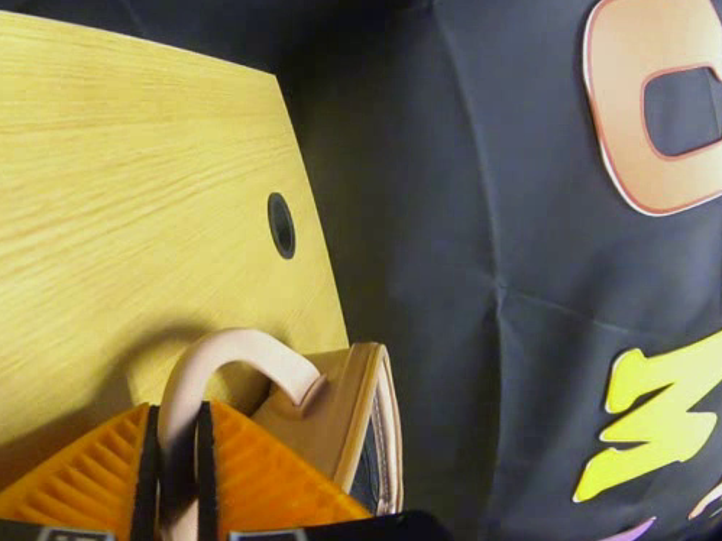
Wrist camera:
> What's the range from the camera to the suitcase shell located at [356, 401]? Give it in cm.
Approximately 21.3 cm.
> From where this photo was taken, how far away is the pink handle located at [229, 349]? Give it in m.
Close to 0.162 m.
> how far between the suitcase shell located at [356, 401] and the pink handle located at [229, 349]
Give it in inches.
That's roughly 3.1 in.
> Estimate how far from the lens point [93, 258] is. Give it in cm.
The camera is 14.1 cm from point [93, 258].
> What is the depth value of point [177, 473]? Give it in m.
0.114 m or so.
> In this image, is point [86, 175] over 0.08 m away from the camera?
yes
